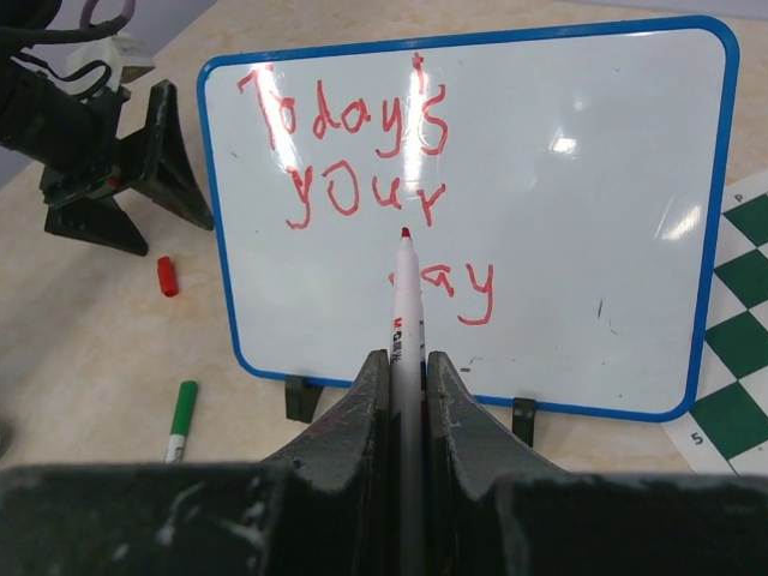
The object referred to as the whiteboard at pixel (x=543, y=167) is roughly 297 mm long.
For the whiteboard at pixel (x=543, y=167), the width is 208 mm.
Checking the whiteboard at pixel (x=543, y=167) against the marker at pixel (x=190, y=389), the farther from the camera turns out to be the marker.
